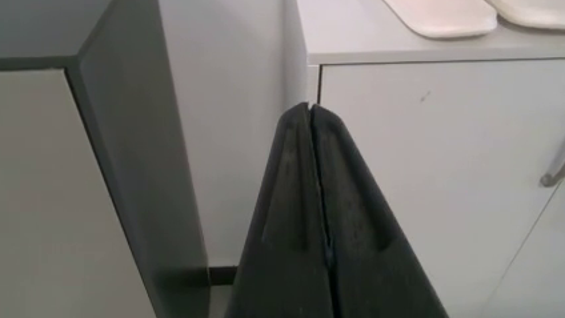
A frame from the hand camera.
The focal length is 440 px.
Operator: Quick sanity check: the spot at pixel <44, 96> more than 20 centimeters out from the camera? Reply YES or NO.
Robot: YES
